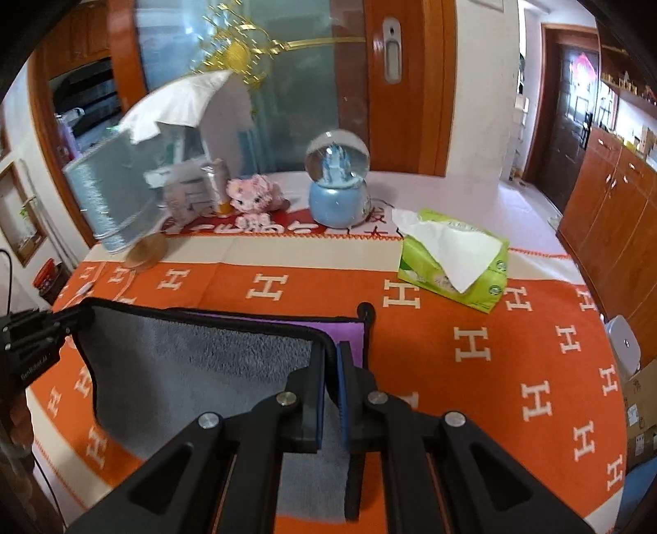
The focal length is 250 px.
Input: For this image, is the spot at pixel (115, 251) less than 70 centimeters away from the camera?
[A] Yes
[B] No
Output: [A] Yes
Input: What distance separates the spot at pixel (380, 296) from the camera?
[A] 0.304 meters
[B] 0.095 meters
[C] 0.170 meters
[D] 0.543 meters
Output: [A] 0.304 meters
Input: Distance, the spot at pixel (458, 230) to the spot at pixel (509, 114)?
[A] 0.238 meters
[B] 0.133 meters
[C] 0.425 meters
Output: [C] 0.425 meters
